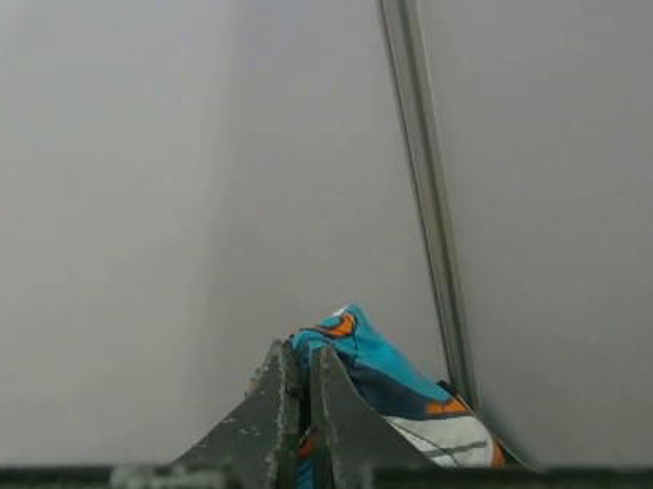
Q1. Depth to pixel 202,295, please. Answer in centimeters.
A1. 68.9 centimeters

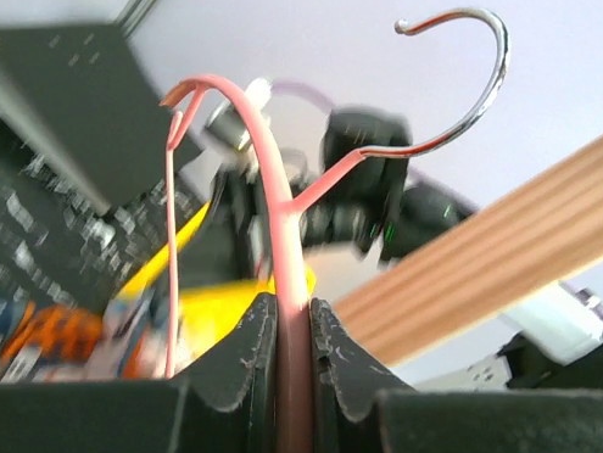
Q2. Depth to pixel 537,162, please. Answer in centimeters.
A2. 76.4 centimeters

